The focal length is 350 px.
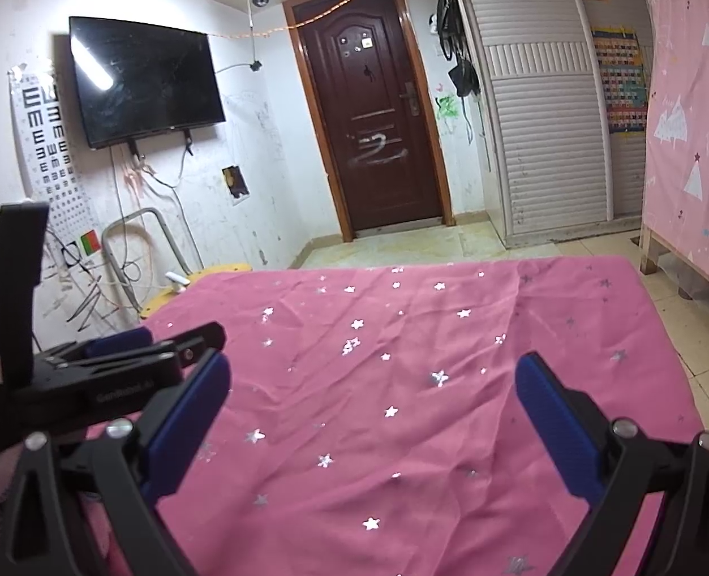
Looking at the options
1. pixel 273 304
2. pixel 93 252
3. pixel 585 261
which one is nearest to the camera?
pixel 585 261

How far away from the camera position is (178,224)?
1.42 m

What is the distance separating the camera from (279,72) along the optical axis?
2.27m

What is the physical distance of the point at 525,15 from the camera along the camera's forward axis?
1314 mm

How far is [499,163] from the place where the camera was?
177.8cm

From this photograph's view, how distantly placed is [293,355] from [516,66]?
1.97m

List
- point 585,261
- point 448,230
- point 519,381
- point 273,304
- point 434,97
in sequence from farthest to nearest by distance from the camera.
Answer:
point 448,230, point 434,97, point 273,304, point 585,261, point 519,381

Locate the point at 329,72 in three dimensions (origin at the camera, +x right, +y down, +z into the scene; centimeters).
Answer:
(-20.9, -163.1, 228.6)

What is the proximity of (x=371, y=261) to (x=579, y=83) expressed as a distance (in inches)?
70.28

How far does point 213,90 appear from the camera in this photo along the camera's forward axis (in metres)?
1.56

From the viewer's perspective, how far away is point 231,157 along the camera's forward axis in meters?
1.86

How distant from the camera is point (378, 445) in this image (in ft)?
0.62

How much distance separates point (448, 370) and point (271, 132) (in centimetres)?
257.5

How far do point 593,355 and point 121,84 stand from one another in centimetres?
157.0

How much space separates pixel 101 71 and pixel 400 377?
4.728 feet

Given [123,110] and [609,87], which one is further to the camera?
[609,87]

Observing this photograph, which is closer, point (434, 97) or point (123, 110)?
point (123, 110)

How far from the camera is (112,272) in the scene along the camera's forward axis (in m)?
1.04

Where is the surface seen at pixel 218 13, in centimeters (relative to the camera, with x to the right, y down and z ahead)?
(-93.8, -178.0, 164.0)

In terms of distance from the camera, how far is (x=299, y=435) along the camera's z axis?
20.9 centimetres

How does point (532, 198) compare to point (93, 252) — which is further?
point (532, 198)

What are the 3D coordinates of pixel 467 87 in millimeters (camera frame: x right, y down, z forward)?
(629, -1121, 1659)

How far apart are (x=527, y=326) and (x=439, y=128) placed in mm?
2413
